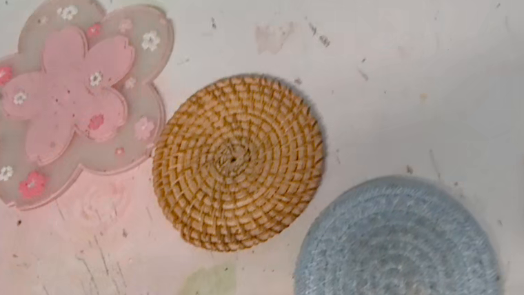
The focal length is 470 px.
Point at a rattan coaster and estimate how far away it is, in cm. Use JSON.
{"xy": [236, 166], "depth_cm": 29.4}
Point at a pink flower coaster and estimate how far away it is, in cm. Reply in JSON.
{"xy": [66, 105], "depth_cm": 33.3}
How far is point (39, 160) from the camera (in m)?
0.321
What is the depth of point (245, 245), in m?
0.274
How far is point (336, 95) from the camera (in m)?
0.303
